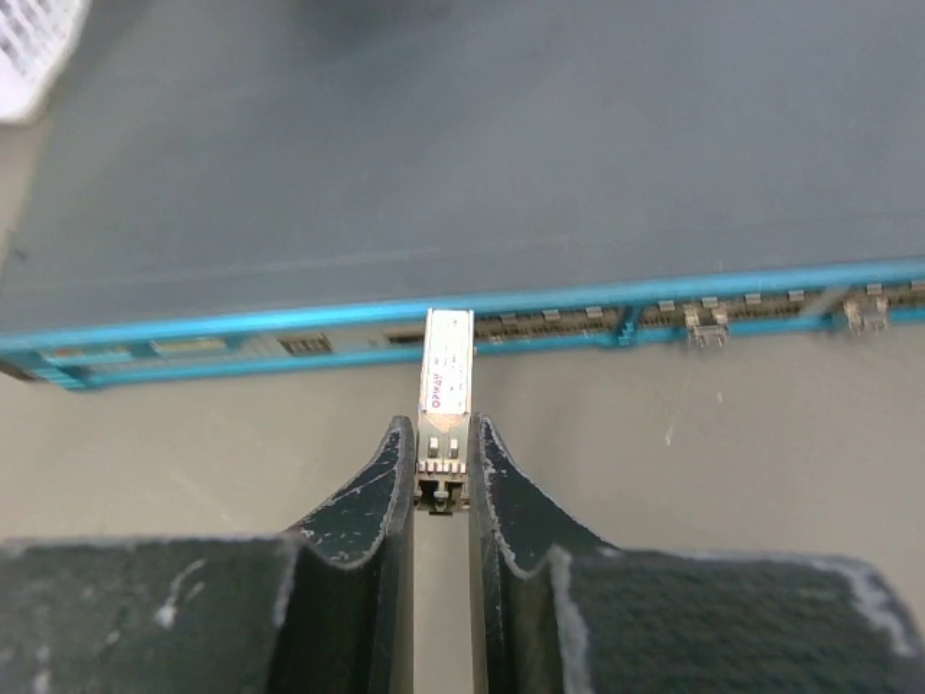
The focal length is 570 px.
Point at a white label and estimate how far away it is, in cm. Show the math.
Pixel: (448, 357)
Edge pixels: (427, 361), (470, 363)
Size in pixels = √((470 − 427)² + (363 − 361)²) = 43 px
Actual size ≈ 1.2 cm
Depth = focal length × actual size / size in pixels = 570 × 1.2 / 43 = 15.9 cm
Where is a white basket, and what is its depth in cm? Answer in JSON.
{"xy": [39, 29], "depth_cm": 26.1}
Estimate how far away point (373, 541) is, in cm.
7.3
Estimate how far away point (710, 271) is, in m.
0.17
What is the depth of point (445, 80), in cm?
21.3
